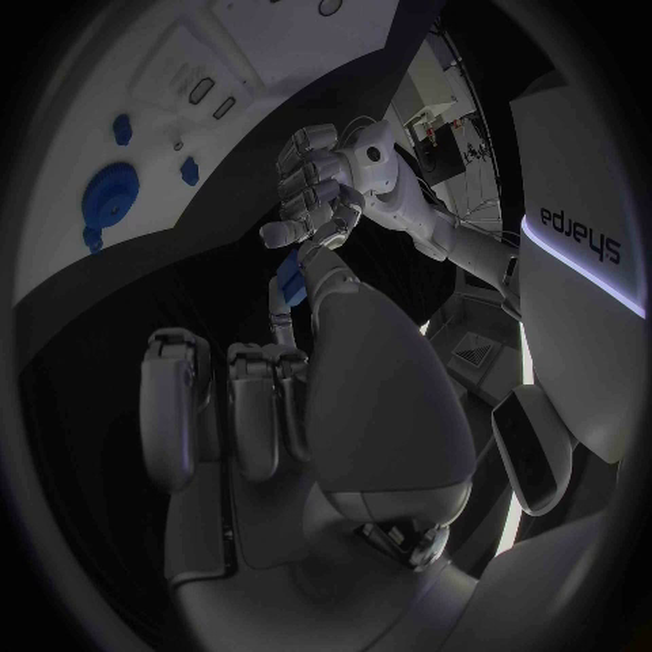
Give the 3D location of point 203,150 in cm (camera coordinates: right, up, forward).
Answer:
(-13.8, 16.4, 15.0)

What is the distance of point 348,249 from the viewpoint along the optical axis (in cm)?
106.6

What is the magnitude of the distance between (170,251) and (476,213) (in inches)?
149.15

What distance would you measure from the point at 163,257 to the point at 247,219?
1.008 ft

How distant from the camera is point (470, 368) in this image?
2.26 m

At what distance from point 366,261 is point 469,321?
3.20 metres

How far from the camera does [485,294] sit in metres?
2.35

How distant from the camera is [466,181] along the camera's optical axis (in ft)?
7.04

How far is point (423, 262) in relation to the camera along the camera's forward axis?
128.9cm

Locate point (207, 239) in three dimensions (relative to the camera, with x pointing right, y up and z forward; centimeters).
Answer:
(-30.8, 18.5, 42.1)

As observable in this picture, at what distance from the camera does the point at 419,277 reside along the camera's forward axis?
1.30m

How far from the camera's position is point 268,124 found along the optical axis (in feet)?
0.62

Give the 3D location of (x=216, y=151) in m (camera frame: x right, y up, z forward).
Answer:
(-0.132, 0.177, 0.170)

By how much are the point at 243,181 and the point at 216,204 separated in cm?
6.5

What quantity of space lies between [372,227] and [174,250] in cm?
108.9

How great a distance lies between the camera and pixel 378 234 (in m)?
1.12

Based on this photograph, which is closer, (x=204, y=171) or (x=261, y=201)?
(x=204, y=171)

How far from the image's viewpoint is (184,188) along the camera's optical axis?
0.18 meters

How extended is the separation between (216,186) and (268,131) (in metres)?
0.11
